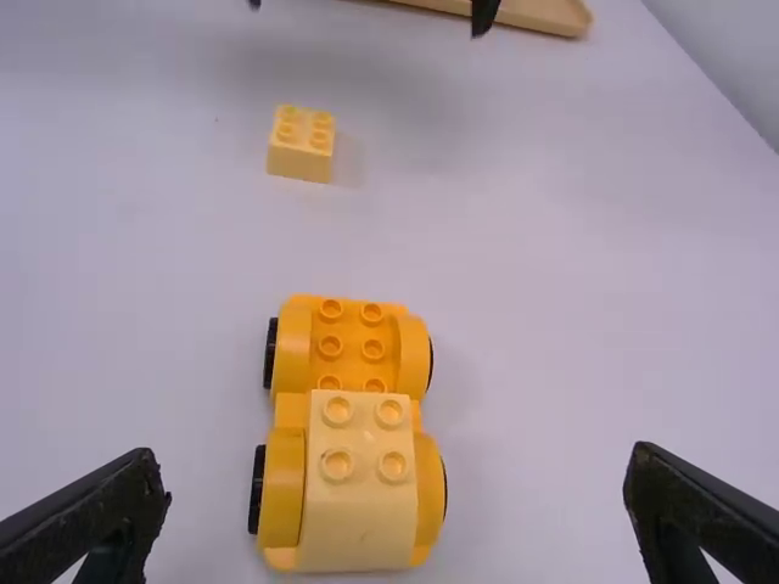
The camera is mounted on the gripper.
Between the small yellow block seen at [301, 140] and the pale yellow block seen at [358, 528], my fingertips are closest to the pale yellow block.
